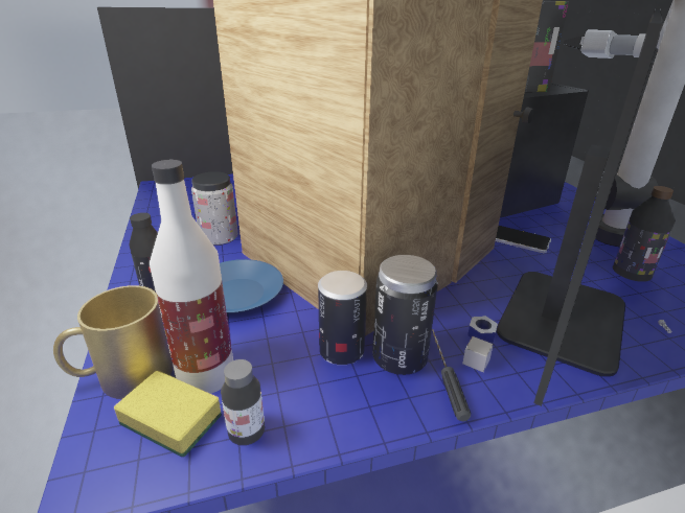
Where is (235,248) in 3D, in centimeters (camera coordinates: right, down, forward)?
(-21.8, -1.8, 92.1)

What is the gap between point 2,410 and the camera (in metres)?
1.327

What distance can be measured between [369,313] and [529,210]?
62.3 centimetres

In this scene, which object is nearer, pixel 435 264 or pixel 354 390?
pixel 354 390

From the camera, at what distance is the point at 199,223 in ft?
2.976

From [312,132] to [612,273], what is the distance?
64.3cm

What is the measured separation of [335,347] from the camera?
618 mm

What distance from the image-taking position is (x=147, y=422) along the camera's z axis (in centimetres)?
51.9

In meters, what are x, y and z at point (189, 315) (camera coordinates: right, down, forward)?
(-0.177, 0.068, 0.526)

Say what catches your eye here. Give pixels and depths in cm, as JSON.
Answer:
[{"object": "plate", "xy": [249, 283], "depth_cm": 80.4}, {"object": "jar", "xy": [214, 207], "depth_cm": 87.9}, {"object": "can", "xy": [342, 317], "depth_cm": 59.0}, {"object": "bottle", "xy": [188, 286], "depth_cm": 50.7}]

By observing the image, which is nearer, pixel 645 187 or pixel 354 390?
pixel 354 390

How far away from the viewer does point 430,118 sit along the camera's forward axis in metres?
0.590

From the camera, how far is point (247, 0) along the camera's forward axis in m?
0.608

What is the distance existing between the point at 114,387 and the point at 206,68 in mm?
852

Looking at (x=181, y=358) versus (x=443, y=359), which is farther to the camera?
(x=443, y=359)

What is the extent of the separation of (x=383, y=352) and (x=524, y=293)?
0.315 meters

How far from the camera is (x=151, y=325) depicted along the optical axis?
562mm

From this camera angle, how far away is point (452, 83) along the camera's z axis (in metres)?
0.592
